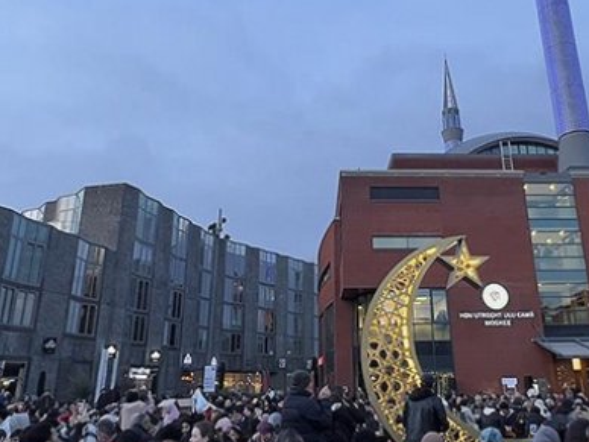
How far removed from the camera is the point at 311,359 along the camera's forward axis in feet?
220

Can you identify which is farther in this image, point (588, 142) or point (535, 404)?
point (588, 142)

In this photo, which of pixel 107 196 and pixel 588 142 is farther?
pixel 107 196

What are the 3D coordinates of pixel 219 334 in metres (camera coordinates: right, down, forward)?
(-7.27, 11.64, 55.49)

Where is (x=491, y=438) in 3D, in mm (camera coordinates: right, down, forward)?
(2134, 2320, 5472)

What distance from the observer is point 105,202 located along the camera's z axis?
45.0 m

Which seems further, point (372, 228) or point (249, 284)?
point (249, 284)

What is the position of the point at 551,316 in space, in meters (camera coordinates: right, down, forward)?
(16.79, 6.17, 32.45)

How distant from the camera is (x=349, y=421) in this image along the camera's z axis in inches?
355

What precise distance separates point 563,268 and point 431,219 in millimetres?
9446

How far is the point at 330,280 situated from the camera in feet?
133

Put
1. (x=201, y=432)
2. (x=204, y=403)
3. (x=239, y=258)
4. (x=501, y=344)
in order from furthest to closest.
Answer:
(x=239, y=258), (x=501, y=344), (x=204, y=403), (x=201, y=432)

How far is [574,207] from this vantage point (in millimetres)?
35019

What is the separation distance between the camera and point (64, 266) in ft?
127

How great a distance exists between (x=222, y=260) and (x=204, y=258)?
2.85 meters

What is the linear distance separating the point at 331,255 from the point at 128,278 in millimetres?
16848

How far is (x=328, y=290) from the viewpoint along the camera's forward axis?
40.8 meters

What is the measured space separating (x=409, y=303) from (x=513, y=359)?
80.3 feet

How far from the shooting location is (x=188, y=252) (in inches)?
2094

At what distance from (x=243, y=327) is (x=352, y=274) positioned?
27.9 metres

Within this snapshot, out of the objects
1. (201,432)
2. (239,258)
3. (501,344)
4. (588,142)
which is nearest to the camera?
(201,432)

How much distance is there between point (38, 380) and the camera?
35.5 meters

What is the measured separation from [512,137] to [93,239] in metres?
39.0
